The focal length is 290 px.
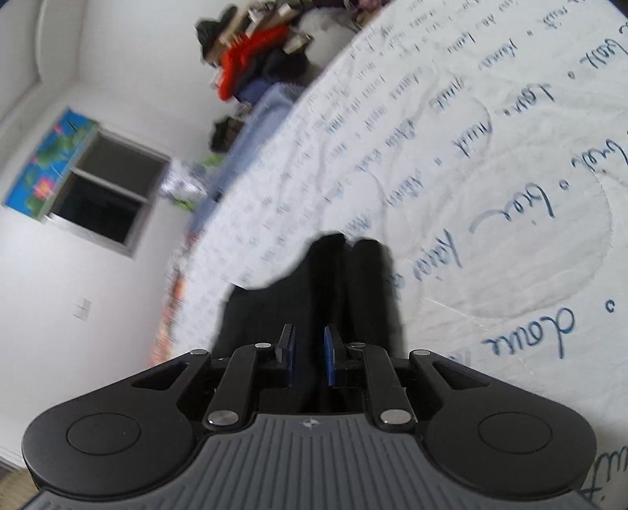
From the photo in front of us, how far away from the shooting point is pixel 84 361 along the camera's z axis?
5.840ft

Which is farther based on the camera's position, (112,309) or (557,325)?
(112,309)

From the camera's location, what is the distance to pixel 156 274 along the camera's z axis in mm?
2331

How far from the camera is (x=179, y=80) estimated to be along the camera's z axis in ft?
7.691

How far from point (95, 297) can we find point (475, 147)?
269.6 centimetres

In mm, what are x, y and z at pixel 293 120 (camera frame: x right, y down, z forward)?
(-43, -297, 550)

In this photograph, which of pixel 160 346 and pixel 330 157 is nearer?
pixel 330 157

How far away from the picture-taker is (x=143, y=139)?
2.548 metres

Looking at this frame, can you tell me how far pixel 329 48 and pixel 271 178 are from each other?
5.307 ft

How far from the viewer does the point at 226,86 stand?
1.781 metres

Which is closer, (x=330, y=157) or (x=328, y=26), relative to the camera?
(x=330, y=157)

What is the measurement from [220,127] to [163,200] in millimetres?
996

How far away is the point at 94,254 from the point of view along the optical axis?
6.742 ft

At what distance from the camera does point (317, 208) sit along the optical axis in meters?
0.315

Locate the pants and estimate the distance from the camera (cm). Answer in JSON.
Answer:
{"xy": [338, 283], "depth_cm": 20.6}

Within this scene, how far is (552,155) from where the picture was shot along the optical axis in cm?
10.5

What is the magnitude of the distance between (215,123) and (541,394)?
11.167ft

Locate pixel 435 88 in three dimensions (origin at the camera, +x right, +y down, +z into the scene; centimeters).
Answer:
(10.4, -15.1, 20.2)
